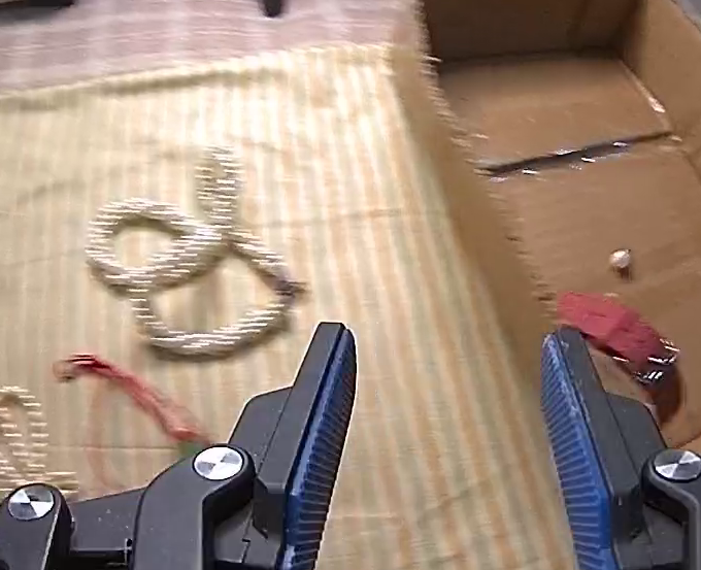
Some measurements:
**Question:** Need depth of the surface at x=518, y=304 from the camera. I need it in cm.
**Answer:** Its depth is about 24.4 centimetres.

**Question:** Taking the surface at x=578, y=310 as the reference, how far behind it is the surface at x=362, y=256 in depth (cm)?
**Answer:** Roughly 5.8 centimetres farther from the camera.

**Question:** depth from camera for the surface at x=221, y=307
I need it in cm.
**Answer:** That's 26.4 centimetres.

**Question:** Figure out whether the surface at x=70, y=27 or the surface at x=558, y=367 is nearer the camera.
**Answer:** Closer: the surface at x=558, y=367

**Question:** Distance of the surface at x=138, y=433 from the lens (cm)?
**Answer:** Somewhere near 23.5 centimetres.

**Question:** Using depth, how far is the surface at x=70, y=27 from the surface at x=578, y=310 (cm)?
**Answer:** ~31.6 centimetres

